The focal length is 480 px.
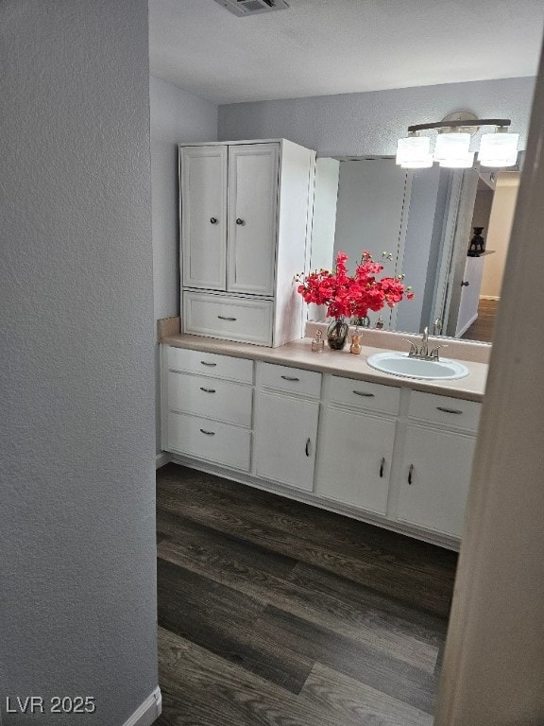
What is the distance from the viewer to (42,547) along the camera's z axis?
104 cm

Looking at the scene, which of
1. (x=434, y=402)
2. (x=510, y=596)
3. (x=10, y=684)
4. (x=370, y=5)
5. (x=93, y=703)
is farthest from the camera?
(x=434, y=402)

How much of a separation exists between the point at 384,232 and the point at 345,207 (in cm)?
27

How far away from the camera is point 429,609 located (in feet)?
6.36

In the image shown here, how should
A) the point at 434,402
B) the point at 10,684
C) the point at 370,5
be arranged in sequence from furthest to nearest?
the point at 434,402
the point at 370,5
the point at 10,684

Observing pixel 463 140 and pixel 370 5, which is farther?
pixel 463 140

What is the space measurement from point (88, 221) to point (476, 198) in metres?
2.02

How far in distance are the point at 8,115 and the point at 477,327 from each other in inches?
85.7

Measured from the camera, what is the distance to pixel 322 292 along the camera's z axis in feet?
8.48

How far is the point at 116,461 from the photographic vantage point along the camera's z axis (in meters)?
1.19

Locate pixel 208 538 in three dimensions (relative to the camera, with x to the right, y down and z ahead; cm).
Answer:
(-30, 84, 231)

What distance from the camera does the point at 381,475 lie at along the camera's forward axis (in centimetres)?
234

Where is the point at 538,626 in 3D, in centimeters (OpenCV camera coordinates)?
(13, 13, 23)

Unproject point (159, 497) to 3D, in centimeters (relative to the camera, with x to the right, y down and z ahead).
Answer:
(-62, 74, 266)

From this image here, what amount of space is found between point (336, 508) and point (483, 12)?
2.19 meters

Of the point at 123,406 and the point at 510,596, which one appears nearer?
the point at 510,596

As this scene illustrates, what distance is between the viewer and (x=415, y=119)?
96.4 inches

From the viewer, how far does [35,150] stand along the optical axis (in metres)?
0.87

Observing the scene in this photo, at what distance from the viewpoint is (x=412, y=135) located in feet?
7.99

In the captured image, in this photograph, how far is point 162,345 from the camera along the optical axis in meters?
2.84

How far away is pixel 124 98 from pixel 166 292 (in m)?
1.87

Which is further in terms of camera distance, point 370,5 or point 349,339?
point 349,339

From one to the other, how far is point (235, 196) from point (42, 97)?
1.81 metres
